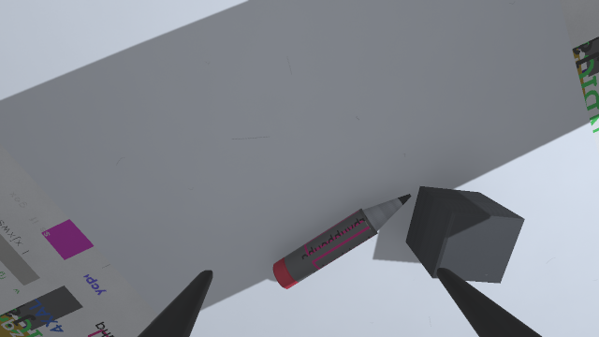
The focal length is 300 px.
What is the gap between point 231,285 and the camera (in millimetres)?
195

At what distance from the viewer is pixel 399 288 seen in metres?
0.20

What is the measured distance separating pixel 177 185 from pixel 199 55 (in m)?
0.07

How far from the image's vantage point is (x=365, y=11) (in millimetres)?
151

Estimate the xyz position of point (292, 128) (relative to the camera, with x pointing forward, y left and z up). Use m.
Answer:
(0.166, 0.004, 0.022)

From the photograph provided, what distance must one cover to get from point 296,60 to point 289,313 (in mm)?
164

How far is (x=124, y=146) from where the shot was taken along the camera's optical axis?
16.5cm

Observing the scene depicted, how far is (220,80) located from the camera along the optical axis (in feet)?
0.51

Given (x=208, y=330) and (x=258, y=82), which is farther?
(x=208, y=330)

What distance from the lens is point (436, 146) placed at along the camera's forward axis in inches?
6.85

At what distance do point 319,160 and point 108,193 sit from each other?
12.4 centimetres

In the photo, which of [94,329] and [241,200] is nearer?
[241,200]

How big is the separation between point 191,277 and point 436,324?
0.17 meters

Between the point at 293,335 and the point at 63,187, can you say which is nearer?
the point at 63,187

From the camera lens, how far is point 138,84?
0.15 meters

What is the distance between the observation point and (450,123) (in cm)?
17.0

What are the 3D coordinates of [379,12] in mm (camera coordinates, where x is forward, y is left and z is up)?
(151, -41, 79)
